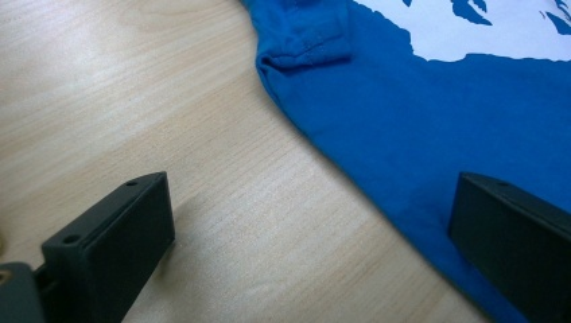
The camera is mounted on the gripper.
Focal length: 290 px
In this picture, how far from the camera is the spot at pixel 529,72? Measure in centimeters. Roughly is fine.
Maybe 13 centimeters.

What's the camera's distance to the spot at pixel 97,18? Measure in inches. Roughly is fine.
It's about 6 inches away.

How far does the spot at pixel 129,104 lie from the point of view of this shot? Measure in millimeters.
123 millimeters, roughly.

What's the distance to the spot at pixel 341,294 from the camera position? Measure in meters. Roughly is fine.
Estimated at 0.09 meters.

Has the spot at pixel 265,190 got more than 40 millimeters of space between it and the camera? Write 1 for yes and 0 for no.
1

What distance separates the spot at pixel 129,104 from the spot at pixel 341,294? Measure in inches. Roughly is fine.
It's about 4 inches.

